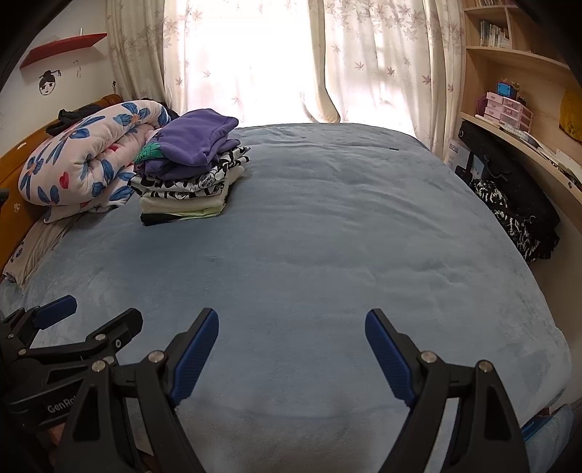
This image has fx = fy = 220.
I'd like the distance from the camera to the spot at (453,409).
Looks like 20.0 cm.

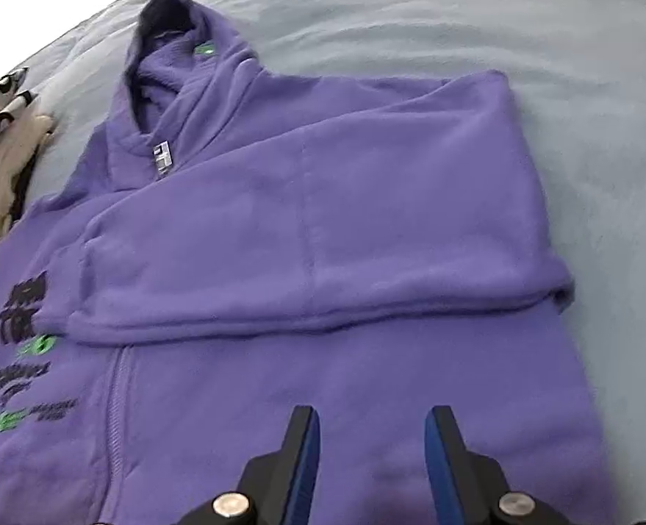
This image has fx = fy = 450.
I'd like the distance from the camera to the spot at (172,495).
Looks like 19.9 cm.

